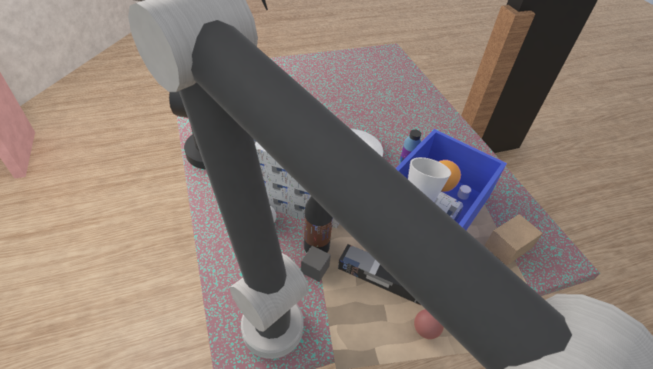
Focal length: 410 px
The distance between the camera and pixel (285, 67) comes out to 148.2 centimetres.
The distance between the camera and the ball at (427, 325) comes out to 78.5 centimetres.
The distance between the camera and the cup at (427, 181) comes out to 87.9 centimetres.
